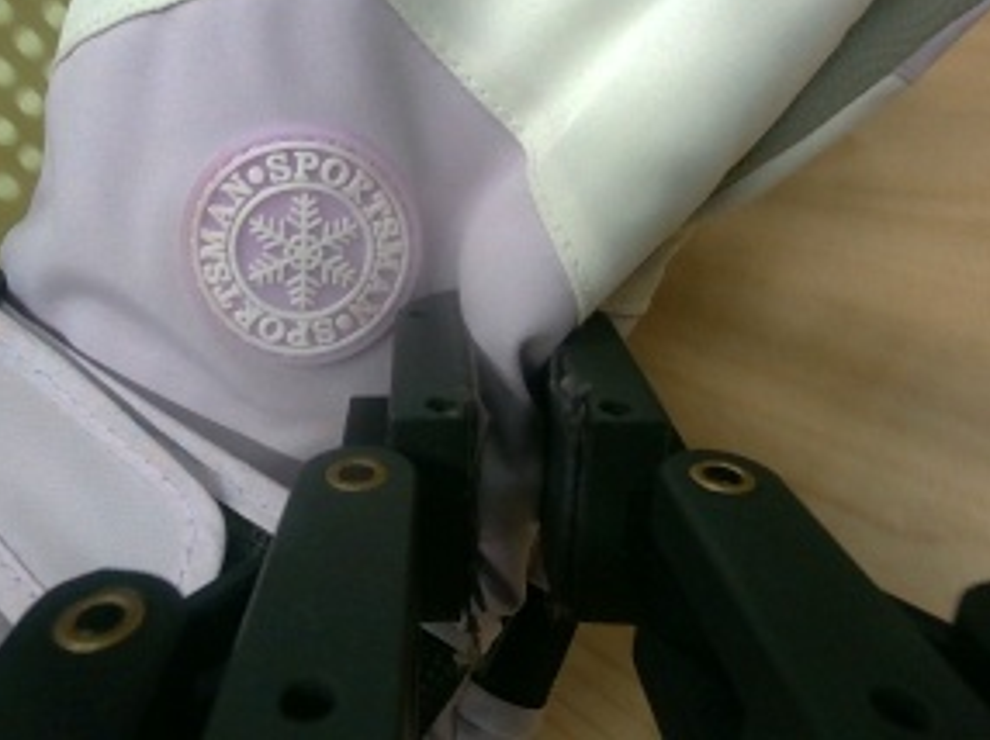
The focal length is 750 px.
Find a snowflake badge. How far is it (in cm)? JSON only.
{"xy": [299, 254], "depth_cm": 9.0}
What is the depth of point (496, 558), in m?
0.097
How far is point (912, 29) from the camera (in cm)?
9.6
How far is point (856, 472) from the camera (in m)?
0.159
